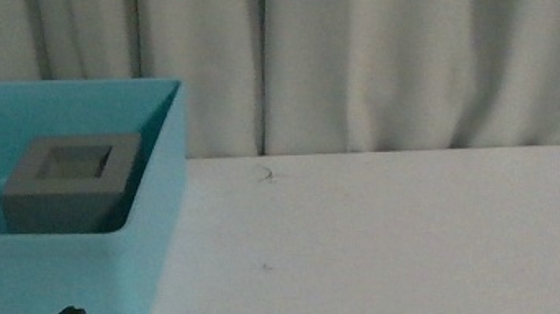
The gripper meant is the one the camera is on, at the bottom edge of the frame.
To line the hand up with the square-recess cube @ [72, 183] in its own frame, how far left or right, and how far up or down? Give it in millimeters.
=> 155 millimeters to the left, 179 millimeters down.
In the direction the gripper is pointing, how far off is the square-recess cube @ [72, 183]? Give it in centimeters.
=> 32.9 centimeters.
